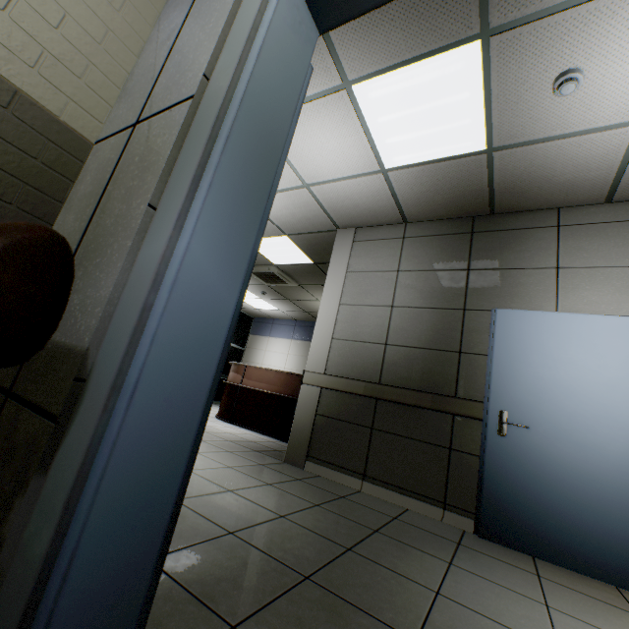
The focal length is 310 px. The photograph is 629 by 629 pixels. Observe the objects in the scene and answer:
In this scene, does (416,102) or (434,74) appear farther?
(416,102)

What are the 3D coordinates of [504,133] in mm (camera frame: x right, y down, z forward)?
(1620, -1545, 2680)

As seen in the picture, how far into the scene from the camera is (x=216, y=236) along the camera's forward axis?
81 centimetres

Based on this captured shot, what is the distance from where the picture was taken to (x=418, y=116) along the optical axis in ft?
8.90

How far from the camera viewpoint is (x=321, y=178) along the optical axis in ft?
12.2

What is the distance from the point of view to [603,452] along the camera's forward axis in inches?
96.8

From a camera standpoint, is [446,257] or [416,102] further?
[446,257]

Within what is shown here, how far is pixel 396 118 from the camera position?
109 inches

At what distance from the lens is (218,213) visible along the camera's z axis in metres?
0.81

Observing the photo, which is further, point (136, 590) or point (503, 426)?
point (503, 426)

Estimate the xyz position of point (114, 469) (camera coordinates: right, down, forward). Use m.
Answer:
(-0.40, 0.31, 0.63)

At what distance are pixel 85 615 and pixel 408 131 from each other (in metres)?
3.44

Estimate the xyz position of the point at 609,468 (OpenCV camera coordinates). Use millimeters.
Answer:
(2269, 1182, 2416)

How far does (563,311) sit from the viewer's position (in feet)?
9.95

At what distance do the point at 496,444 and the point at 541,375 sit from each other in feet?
2.38

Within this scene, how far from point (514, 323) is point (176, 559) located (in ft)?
10.4

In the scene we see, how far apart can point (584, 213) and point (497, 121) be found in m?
1.51

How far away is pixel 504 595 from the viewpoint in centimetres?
176

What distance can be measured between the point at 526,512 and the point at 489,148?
312cm

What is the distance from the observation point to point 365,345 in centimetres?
391

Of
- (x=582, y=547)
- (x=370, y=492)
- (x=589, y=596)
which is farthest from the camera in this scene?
(x=370, y=492)

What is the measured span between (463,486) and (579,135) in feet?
10.5

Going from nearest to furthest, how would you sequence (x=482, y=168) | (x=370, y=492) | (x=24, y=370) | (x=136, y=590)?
(x=136, y=590), (x=24, y=370), (x=482, y=168), (x=370, y=492)
